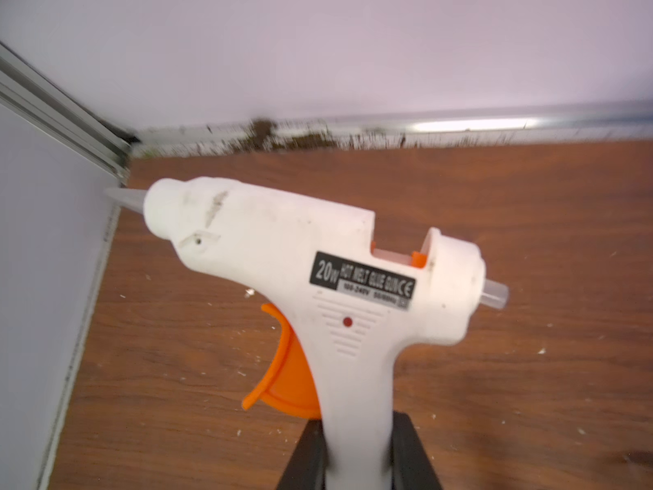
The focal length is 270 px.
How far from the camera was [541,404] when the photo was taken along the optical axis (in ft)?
0.574

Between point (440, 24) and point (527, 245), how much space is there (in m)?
0.168

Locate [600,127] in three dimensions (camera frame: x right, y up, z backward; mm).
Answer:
(240, 96, -227)

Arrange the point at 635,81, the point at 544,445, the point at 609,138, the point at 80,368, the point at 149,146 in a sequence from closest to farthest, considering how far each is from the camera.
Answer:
the point at 544,445 → the point at 635,81 → the point at 609,138 → the point at 80,368 → the point at 149,146

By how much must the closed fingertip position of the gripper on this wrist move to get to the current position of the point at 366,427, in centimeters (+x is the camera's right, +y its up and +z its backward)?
(0.3, 0.9, 1.8)

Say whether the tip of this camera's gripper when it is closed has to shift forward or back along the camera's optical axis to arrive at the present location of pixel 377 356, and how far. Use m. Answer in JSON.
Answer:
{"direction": "back", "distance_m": 0.019}

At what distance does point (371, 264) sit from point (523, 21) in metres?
0.223

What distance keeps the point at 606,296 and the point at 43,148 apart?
520 mm

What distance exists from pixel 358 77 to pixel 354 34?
3.4cm

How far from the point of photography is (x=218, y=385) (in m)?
0.230

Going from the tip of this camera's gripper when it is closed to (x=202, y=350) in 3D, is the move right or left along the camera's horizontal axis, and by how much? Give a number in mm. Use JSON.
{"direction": "left", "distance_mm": 115}

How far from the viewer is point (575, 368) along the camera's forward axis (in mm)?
177

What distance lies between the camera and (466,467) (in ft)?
0.570

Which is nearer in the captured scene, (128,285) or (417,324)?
(417,324)

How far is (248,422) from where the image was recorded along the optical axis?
21.6 cm

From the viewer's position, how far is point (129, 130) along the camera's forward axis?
14.30 inches

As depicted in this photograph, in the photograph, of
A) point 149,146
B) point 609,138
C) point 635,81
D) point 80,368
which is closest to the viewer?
point 635,81

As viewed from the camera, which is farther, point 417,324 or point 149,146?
point 149,146

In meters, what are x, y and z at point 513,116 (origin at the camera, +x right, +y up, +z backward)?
(0.172, 0.109, -0.246)

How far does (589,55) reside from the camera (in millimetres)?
196

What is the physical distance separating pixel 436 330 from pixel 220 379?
0.217 metres

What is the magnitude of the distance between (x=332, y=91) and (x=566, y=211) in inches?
8.95

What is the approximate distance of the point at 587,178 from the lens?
0.720 feet

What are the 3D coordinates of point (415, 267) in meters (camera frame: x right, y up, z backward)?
(0.024, -0.006, -0.073)

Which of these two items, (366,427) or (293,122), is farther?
(293,122)

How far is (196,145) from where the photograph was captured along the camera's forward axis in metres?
0.329

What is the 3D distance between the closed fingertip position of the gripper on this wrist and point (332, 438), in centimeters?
1.8
